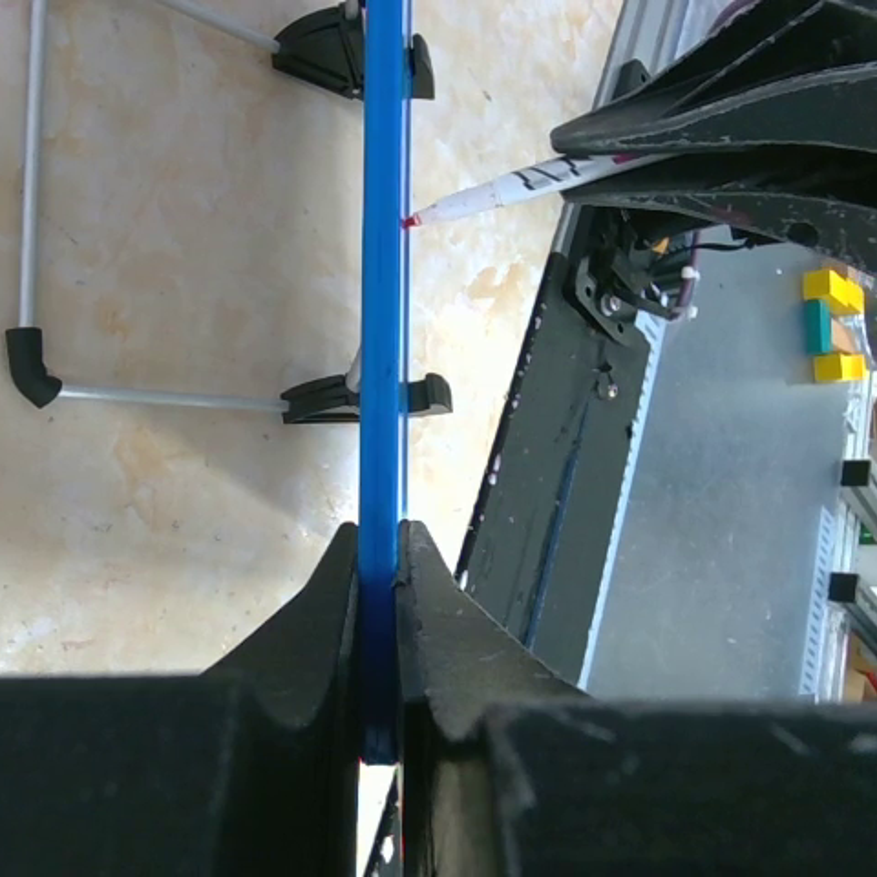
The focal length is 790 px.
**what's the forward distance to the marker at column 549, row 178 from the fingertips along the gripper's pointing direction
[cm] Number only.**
14.5

